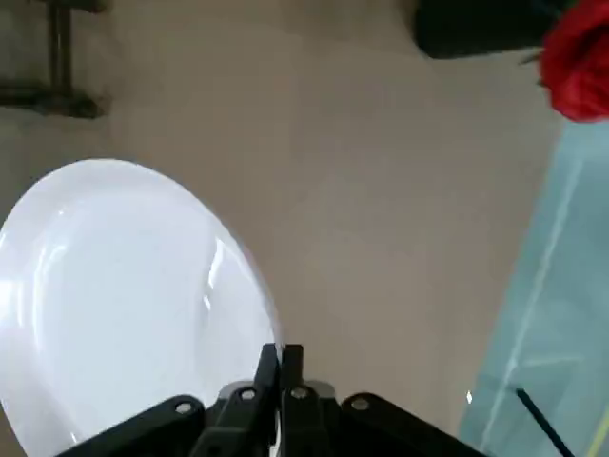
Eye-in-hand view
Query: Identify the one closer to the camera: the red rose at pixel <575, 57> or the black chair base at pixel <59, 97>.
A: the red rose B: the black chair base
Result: A
